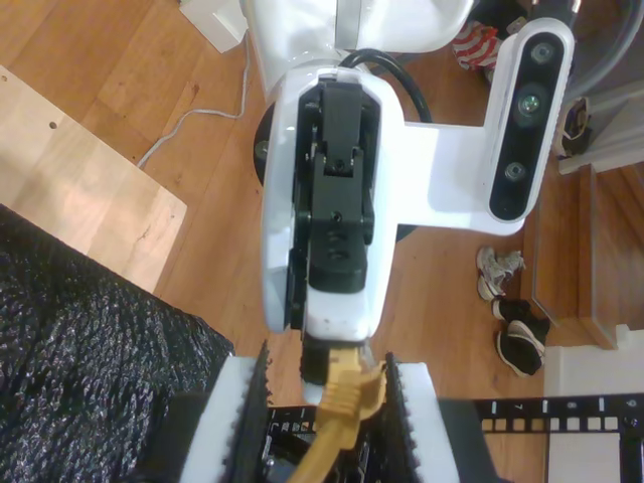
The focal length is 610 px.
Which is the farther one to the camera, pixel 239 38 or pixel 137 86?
pixel 239 38

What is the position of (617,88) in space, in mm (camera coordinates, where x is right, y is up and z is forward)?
(1929, 1016, 4141)

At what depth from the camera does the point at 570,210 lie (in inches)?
143.77

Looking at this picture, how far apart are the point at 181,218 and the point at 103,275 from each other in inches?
8.90

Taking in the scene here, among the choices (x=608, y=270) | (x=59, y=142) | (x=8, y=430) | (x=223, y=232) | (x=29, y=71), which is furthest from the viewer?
(x=608, y=270)

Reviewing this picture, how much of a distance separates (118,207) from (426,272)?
2125mm

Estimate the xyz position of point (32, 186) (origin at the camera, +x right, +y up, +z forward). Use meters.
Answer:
(-0.306, 0.055, 0.638)

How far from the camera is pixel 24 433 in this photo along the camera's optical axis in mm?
489

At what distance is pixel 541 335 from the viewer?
10.427 feet

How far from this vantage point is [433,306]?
2.715 metres

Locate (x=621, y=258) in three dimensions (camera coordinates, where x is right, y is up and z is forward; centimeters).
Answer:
(173.6, -11.0, 367.6)

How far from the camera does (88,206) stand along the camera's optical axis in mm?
682

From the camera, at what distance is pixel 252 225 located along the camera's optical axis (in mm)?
2015

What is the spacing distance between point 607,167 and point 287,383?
278.5 cm

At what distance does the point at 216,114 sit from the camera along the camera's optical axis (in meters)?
1.974

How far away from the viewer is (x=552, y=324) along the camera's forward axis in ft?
10.662

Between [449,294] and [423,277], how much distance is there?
8.79 inches

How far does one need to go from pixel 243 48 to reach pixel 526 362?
6.837 ft

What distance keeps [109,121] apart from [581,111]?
3.121m

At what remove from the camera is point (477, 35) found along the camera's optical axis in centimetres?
342.7

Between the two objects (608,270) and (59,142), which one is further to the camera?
(608,270)

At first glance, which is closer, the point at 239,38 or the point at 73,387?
the point at 73,387

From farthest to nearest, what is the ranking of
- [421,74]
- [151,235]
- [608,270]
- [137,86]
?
[608,270] → [421,74] → [137,86] → [151,235]
